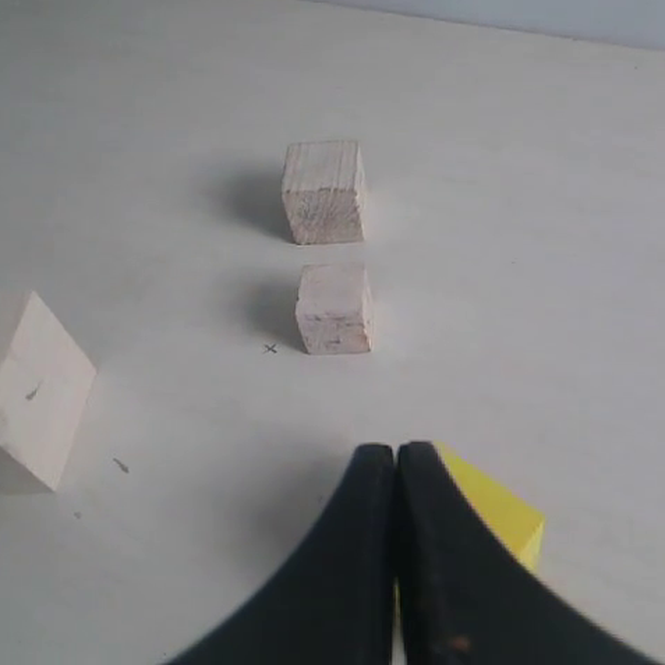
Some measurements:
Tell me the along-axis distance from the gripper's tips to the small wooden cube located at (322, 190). 33.5 cm
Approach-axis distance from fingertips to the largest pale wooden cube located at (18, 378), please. 21.9 cm
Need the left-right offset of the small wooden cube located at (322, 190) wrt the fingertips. 3.8 cm left
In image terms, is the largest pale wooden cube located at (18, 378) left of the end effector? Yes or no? Yes
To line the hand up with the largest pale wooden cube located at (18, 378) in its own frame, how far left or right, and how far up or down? 18.6 cm left, then 8.6 cm down
